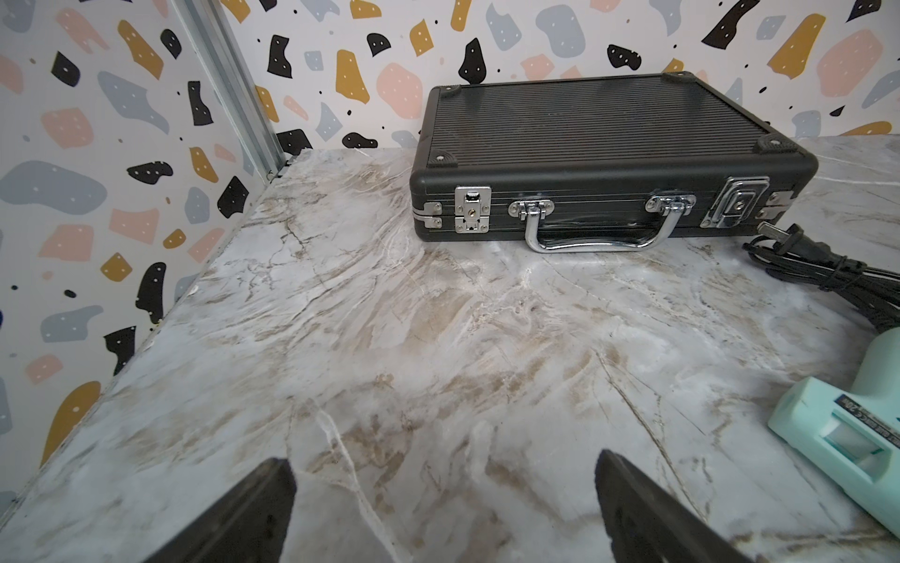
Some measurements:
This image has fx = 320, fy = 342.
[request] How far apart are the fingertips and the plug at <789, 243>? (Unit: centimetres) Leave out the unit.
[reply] 27.7
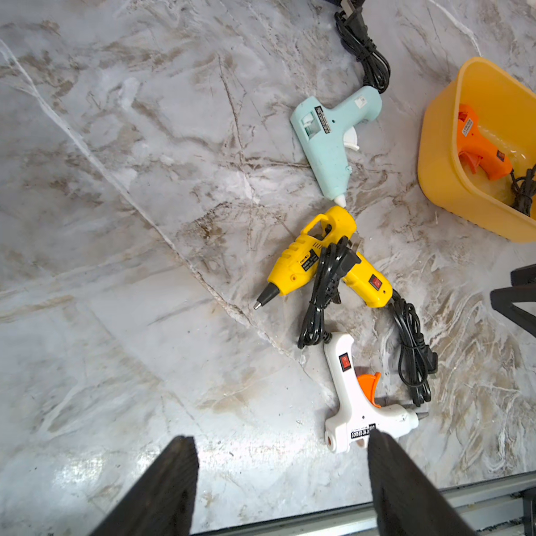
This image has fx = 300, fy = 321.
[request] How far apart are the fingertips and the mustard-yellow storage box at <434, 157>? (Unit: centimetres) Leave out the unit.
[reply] 35.4
